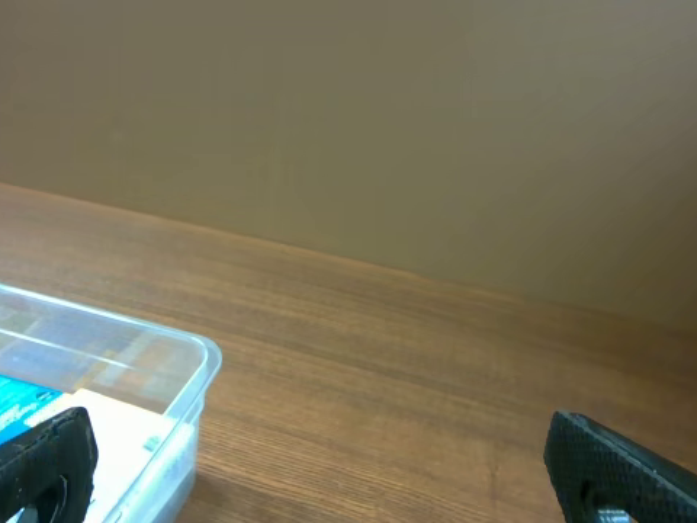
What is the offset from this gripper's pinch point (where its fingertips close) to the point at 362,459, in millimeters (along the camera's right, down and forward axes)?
(13, 108, 243)

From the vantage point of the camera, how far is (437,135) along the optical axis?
22.14 inches

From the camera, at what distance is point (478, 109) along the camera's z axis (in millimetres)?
542

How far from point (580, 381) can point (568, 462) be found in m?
0.432

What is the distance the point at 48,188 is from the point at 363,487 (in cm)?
66.5

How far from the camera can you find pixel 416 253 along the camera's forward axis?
62.8 cm

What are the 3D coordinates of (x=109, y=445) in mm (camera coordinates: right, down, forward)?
(-136, 105, 263)

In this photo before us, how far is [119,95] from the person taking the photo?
0.620m

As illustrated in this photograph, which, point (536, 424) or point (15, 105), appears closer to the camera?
point (536, 424)

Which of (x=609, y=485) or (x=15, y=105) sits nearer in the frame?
(x=609, y=485)

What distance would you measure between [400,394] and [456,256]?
0.850 feet

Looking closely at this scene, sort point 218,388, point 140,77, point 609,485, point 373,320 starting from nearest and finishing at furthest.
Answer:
point 609,485
point 218,388
point 373,320
point 140,77

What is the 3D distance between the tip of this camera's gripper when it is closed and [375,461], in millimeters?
268

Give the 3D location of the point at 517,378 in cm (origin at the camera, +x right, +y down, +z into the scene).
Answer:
(16.3, 11.3, 46.0)

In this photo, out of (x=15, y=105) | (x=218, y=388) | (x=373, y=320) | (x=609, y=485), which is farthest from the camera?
(x=15, y=105)

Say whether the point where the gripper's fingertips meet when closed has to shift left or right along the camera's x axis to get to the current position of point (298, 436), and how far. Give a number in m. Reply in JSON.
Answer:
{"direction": "left", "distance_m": 0.034}

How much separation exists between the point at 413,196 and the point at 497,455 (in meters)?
0.331

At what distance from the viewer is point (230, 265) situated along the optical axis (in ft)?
1.895

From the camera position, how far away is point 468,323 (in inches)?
21.29

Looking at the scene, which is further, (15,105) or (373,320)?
(15,105)

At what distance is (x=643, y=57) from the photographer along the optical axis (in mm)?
491

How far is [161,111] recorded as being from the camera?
2.027 feet

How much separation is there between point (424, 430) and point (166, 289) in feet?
1.008

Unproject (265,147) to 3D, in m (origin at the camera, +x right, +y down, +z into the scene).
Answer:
(-0.109, -0.149, 0.610)

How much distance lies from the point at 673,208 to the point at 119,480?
0.604m

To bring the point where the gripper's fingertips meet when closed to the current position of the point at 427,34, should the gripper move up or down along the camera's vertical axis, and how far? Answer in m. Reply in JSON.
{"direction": "up", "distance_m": 0.286}

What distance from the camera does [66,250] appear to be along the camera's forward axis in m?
0.548
